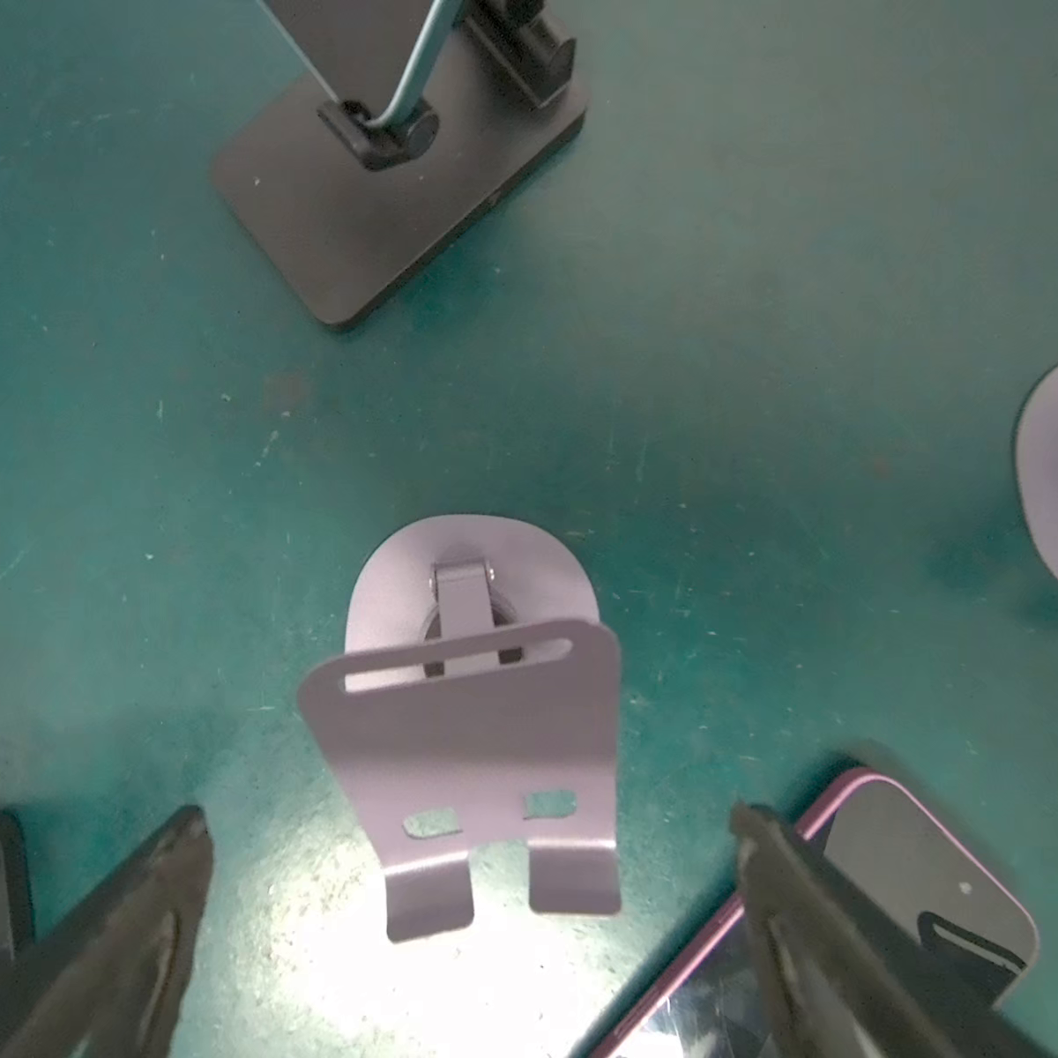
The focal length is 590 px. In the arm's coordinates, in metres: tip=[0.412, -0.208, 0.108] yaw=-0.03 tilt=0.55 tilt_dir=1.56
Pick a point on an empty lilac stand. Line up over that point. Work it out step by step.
Empty lilac stand: pixel (461, 733)
Spot straight below the gripper: (463, 779)
Gap right in the image ≈ 0.000 m
Gap up in the image ≈ 0.012 m
Image right, in the arm's axes = (cos(yaw), sin(yaw)) = (cos(-0.03), sin(-0.03)) = (1.000, -0.030)
Image up, in the arm's axes = (-sin(yaw), cos(yaw)) = (0.030, 1.000)
Move = gap right × image right + gap up × image up = 0.000 × (1.000, -0.030) + 0.012 × (0.030, 1.000) = (0.000, 0.012) m
Target = tip + move = (0.412, -0.208) + (0.000, 0.012) = (0.412, -0.196) m
Length of the move = √(0.000² + 0.012²) = 0.012 m
Lined up already (within 0.02 m)? 0.012 < 0.02, so yes
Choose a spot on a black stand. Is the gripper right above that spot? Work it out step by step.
Black stand: pixel (401, 202)
Spot straight below the gripper: (463, 779)
Gap right in the image ≈ -0.021 m
Gap up in the image ≈ 0.154 m
Image right, in the arm's axes = (cos(yaw), sin(yaw)) = (cos(-0.03), sin(-0.03)) = (1.000, -0.030)
Image up, in the arm's axes = (-sin(yaw), cos(yaw)) = (0.030, 1.000)
Move = gap right × image right + gap up × image up = -0.021 × (1.000, -0.030) + 0.154 × (0.030, 1.000) = (-0.016, 0.155) m
Target = tip + move = (0.412, -0.208) + (-0.016, 0.155) = (0.396, -0.053) m
Length of the move = √((-0.016)² + 0.155²) = 0.156 m
Lined up (within 0.02 m)? 0.156 ≥ 0.02, so no
